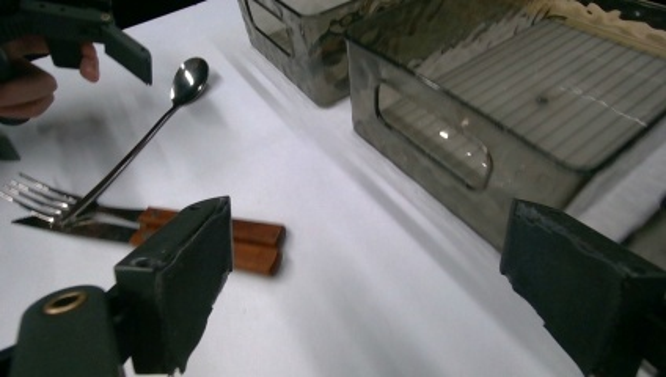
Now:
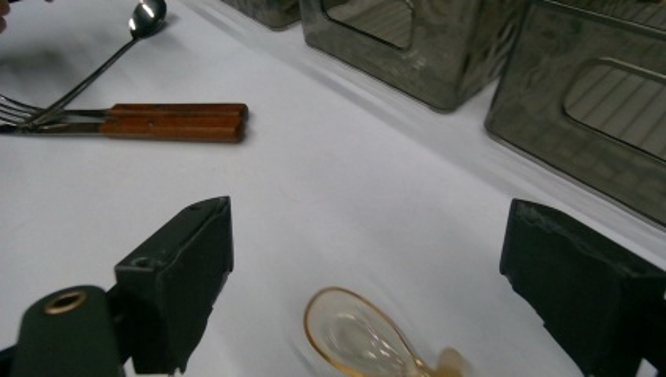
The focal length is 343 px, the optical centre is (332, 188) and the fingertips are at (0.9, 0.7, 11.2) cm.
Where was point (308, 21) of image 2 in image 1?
[357, 106]
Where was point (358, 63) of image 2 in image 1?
[415, 174]
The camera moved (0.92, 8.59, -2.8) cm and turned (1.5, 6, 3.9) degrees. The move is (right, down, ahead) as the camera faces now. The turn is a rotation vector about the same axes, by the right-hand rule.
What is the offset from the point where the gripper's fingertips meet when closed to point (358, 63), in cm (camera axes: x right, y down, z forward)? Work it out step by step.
Match in image 1: (415, 174)
Lens distortion: small
With the camera's turn undone = (415, 174) rotated by (-1.5, -6, -3.9) degrees = (377, 179)
Disparity in y = 179 − 63 = 116 px
Pixels from centre = 179 − 188 = -9 px
Depth = (focal length × move down − pixels from centre × move ahead) / disparity = (343 × 8.59 − (-9) × (-2.8)) / 116 = (2946.37 − 25.2) / 116 = 2921.17 / 116 = 25.2 cm
Right of the camera = (x − centre x) × depth / focal length = (358 − 332) × 25.2 / 343 = 1.9 cm
Down from the camera = (y − centre y) × depth / focal length = (63 − 188) × 25.2 / 343 = -9.2 cm
Offset = (right, down, depth) − fingertips = (1.9, -9.2, 25.2) − (0.9, 0.7, 11.2) = (1.0, -9.9, 14.0) cm
Is that point where the fingertips would close? no
